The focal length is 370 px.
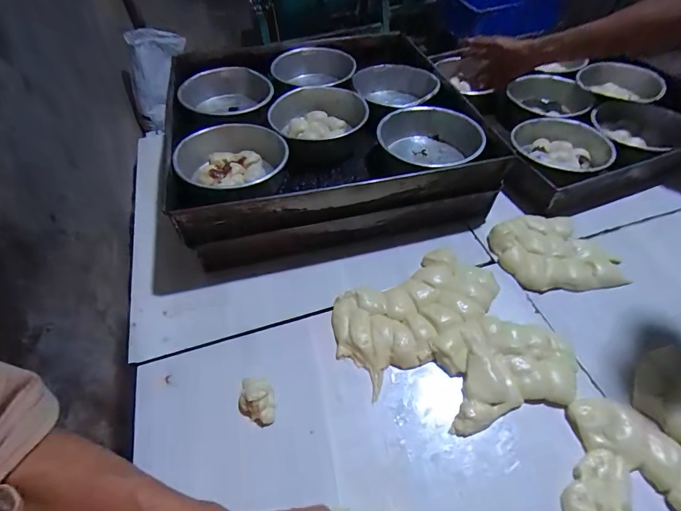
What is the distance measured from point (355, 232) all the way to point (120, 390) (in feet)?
2.602

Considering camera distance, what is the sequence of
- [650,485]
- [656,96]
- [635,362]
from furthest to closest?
[656,96] > [635,362] > [650,485]

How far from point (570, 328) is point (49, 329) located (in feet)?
3.284

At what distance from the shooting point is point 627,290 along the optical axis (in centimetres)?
48.3

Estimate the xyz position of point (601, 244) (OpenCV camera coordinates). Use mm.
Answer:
(381, -15, 537)

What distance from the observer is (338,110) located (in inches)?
25.42

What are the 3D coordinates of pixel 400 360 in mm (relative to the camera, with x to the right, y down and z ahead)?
(69, 122, 429)

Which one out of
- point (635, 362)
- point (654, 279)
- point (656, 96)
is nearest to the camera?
point (635, 362)

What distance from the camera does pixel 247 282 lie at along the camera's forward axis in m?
0.515

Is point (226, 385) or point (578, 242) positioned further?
point (578, 242)

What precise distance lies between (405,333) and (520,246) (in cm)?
22.3

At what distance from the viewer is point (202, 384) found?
472 millimetres

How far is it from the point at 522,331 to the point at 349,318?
20.7 centimetres

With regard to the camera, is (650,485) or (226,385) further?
(226,385)

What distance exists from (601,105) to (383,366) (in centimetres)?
64.8

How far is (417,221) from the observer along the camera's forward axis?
1.811ft

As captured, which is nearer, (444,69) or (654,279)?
(654,279)

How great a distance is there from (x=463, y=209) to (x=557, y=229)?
14.2 cm

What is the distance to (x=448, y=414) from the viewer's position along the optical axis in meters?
0.399

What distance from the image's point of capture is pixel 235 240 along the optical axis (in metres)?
0.490

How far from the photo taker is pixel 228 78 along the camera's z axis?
0.690 m

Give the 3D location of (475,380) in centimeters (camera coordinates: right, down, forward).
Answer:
(14.9, 13.8, 40.4)

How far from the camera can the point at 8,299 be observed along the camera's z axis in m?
0.754
